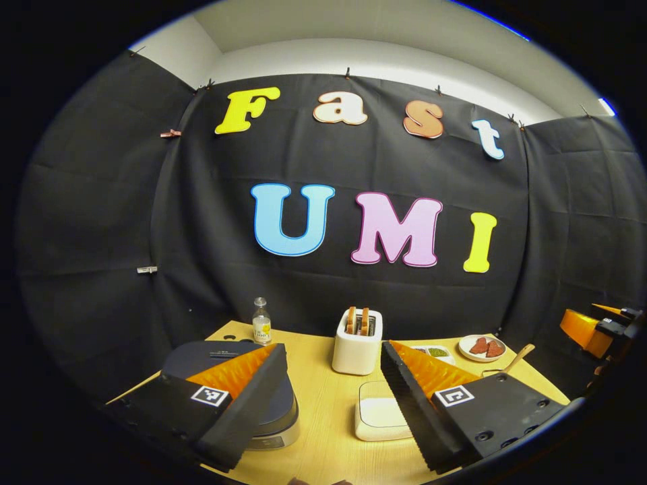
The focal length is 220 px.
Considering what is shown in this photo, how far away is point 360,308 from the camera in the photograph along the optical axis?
808mm

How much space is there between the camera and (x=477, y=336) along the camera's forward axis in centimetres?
63.8

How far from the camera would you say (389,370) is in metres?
0.102

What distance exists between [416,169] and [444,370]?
926mm

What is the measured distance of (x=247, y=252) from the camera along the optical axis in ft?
2.683

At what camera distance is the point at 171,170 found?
79.2 cm

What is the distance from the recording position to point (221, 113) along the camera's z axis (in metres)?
0.812

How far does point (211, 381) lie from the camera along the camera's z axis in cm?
7.3

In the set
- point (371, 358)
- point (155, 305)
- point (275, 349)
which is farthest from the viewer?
point (155, 305)

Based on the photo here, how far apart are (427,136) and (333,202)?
1.972 ft

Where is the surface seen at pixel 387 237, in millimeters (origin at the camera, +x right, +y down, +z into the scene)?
(250, -23, 809)

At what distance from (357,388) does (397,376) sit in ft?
1.748

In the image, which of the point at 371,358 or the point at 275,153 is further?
the point at 275,153

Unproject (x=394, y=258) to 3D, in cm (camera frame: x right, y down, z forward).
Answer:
(27.8, 7.0, 80.8)

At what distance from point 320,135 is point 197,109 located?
2.468 ft

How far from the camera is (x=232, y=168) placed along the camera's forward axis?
32.32 inches

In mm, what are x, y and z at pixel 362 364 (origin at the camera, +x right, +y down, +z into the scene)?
(105, 386, 501)

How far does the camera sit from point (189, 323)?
0.808m

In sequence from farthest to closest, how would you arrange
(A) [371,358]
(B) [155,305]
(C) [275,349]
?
(B) [155,305]
(A) [371,358]
(C) [275,349]

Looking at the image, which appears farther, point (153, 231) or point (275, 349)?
point (153, 231)

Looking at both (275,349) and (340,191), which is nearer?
(275,349)

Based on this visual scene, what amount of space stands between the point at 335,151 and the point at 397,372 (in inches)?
35.28

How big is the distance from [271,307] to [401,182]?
790 millimetres
